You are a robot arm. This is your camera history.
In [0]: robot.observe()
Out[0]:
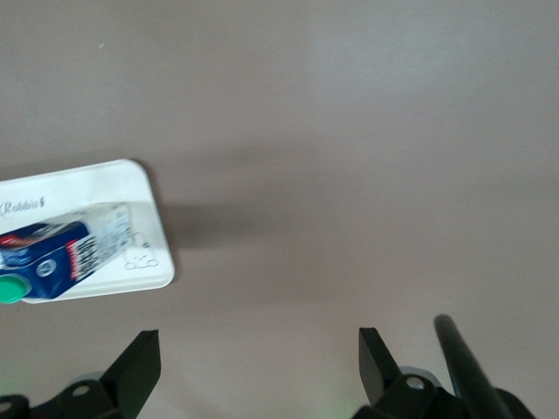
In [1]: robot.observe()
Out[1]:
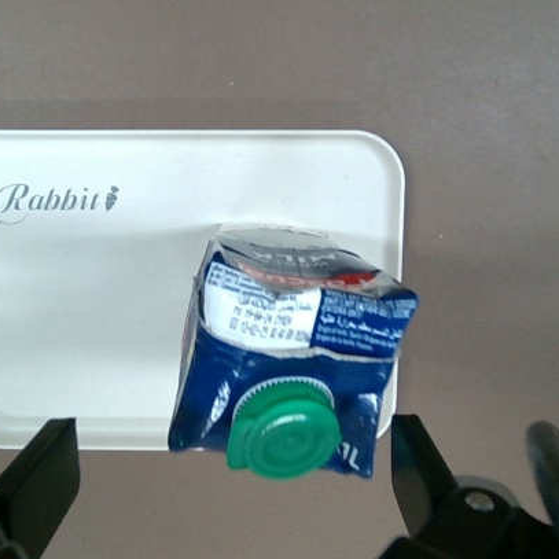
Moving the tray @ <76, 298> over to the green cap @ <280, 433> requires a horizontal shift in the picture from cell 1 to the right.
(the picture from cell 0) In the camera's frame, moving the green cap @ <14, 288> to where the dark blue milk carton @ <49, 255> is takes 2.4 cm to the right, 3.2 cm up and 1.7 cm forward.
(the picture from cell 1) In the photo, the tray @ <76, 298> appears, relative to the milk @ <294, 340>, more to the left.
